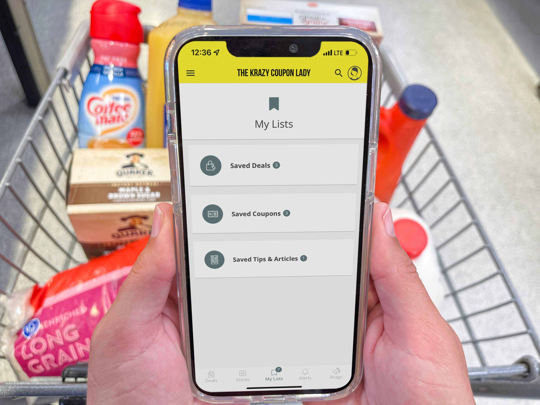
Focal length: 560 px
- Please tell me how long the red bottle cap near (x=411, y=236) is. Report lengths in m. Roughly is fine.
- 0.04 m
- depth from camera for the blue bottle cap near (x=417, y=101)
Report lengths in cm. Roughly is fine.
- 57 cm
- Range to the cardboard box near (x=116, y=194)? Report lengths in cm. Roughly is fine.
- 57 cm
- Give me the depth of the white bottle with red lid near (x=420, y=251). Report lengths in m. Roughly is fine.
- 0.59 m
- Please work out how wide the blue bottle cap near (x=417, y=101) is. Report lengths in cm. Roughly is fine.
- 4 cm
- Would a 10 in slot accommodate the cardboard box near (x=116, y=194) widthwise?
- yep
